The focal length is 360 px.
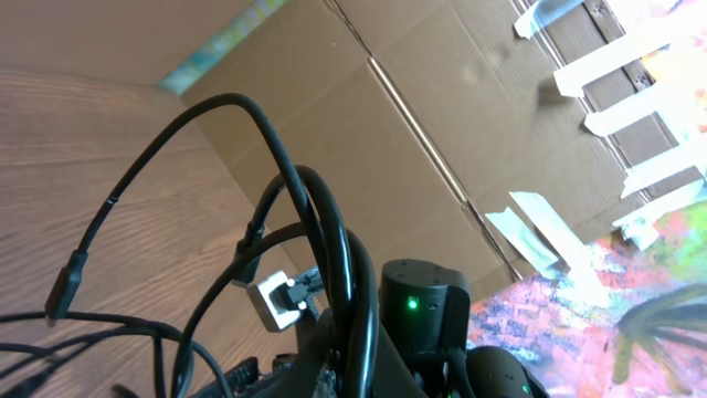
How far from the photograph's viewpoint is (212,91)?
86.5 cm

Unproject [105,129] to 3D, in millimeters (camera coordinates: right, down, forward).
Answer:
(-427, -119, 610)

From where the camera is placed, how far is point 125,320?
459 mm

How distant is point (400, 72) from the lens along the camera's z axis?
2.527ft

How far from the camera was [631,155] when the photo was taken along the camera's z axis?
2.325 ft

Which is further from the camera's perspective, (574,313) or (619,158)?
(574,313)

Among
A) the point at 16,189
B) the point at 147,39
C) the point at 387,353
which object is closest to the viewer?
the point at 387,353

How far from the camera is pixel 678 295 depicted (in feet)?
2.45

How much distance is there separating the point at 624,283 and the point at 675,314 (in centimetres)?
11.7

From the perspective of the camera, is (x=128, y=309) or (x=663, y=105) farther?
(x=663, y=105)

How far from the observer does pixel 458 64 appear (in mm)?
744

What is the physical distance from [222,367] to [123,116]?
48.8cm

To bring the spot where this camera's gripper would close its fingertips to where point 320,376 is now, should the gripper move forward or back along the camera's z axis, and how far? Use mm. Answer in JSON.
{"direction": "back", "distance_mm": 35}

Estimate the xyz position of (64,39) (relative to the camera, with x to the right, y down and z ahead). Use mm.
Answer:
(-444, -246, 545)

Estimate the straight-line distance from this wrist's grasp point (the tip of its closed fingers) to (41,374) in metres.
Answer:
0.43

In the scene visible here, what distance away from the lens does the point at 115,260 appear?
0.49 meters

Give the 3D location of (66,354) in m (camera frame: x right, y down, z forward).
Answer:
(-0.313, 0.168, 0.386)

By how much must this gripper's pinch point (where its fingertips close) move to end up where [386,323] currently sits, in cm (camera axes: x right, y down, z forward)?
(2.5, 6.2, 18.1)

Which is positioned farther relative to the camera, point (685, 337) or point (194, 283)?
point (685, 337)

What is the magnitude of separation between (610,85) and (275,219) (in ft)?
2.52

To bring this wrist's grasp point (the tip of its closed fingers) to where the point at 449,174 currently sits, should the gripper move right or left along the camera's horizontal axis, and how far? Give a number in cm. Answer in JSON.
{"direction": "right", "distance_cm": 20.8}

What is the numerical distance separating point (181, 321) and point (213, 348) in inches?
2.63

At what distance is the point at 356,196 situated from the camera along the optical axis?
83.6cm

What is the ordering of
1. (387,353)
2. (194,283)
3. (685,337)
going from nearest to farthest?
(387,353), (194,283), (685,337)

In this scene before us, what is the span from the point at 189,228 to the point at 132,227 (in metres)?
0.11

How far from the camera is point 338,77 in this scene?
79.8 cm

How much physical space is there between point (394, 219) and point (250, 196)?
1.182 ft
